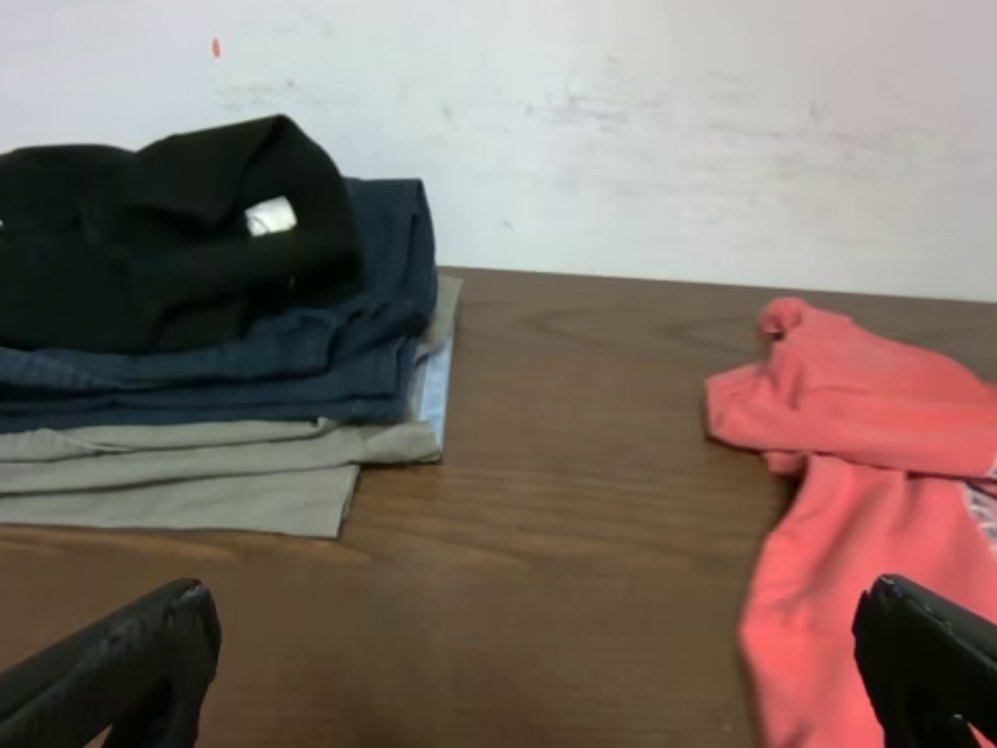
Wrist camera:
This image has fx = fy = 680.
Input: Figure out whether the cloth at pixel (82, 227) lies left or right of the hand. Tell me briefly.
Output: Left, no doubt.
Input: left shift needed to align gripper with the white tag? Return a boolean.
Output: True
Input: how far do I still have to push forward to be even with the cloth at pixel (82, 227)
Tell me briefly.
Output: 305 mm ahead.
